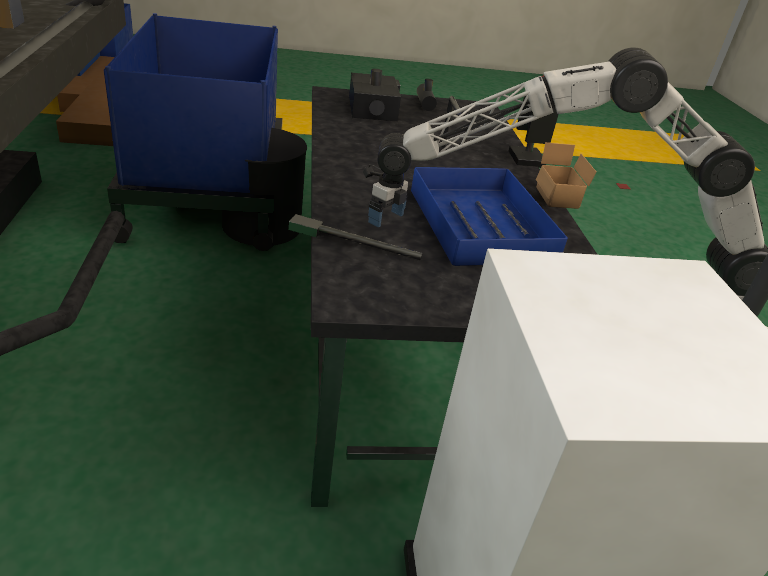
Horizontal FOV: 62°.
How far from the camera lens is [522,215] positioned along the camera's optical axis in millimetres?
2144

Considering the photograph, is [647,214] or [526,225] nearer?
[526,225]

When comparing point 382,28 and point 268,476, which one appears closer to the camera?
point 268,476

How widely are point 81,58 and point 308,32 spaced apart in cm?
425.7

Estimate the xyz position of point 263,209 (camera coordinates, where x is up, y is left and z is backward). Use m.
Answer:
(0.389, 0.597, -3.145)

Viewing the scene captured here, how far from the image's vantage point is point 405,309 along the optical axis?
1.642m

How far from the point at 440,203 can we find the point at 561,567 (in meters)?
1.304

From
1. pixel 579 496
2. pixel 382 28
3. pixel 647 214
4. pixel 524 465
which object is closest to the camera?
pixel 579 496

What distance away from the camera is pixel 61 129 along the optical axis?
156.44 inches

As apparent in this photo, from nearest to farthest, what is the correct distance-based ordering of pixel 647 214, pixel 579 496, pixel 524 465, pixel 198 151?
pixel 579 496
pixel 524 465
pixel 198 151
pixel 647 214

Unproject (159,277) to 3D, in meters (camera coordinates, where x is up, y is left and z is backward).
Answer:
(0.049, 1.056, -2.982)

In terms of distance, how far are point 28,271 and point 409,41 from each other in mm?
4673

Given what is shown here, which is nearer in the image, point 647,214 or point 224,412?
point 224,412

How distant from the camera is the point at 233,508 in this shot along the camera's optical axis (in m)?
2.025

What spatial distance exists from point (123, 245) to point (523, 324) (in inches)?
101.31

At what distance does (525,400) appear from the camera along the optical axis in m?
1.078

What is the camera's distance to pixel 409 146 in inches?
65.36

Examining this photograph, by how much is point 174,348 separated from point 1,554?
0.967m

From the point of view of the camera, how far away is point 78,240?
10.338 ft

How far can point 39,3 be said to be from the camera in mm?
2574

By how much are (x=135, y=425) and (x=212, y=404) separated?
0.275 m

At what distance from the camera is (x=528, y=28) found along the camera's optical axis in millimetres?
6456

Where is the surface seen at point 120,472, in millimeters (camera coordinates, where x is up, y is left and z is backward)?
(-606, 866, -2084)
